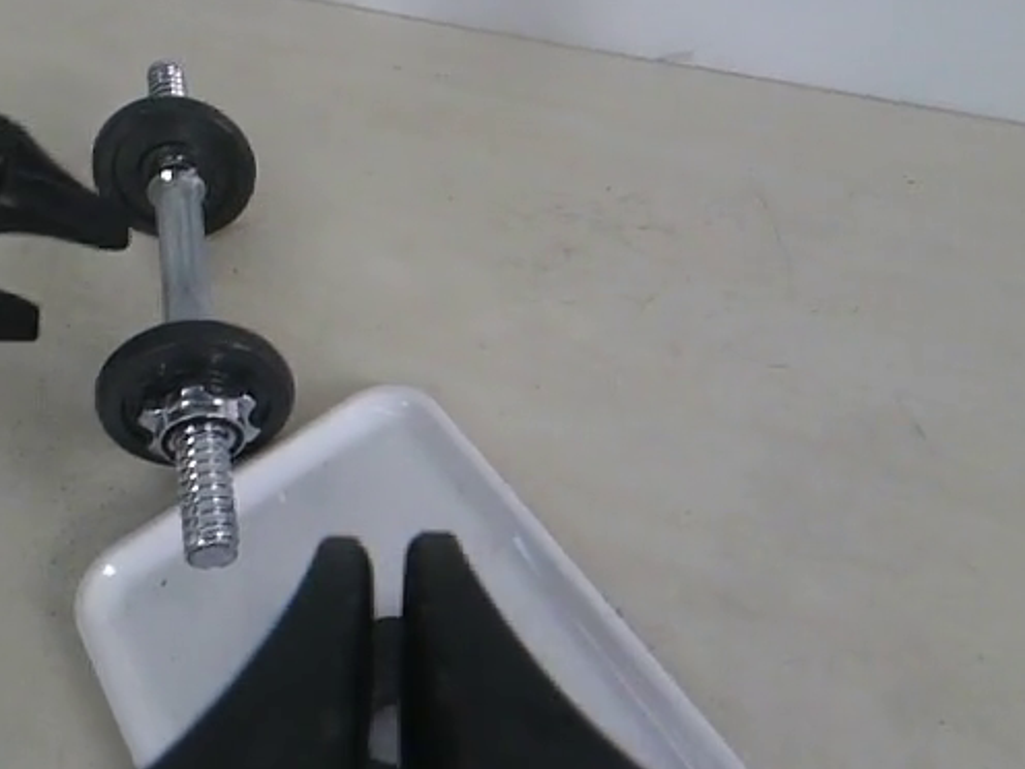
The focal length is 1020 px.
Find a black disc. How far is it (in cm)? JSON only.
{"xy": [220, 356], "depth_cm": 45.6}
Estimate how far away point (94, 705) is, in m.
0.452
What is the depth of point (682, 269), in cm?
54.7
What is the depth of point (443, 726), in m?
0.078
